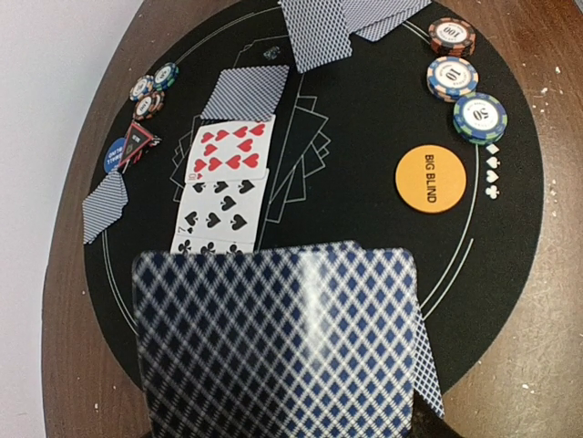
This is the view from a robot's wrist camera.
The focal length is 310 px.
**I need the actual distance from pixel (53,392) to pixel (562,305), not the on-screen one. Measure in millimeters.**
about 583 mm

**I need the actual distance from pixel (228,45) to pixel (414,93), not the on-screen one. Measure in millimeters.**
about 223 mm

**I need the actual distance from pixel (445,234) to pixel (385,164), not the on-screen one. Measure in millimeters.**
about 64 mm

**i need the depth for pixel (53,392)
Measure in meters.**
about 0.302 m

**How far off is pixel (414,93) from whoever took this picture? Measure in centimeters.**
about 21.1 cm

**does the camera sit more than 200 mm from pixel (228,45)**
yep

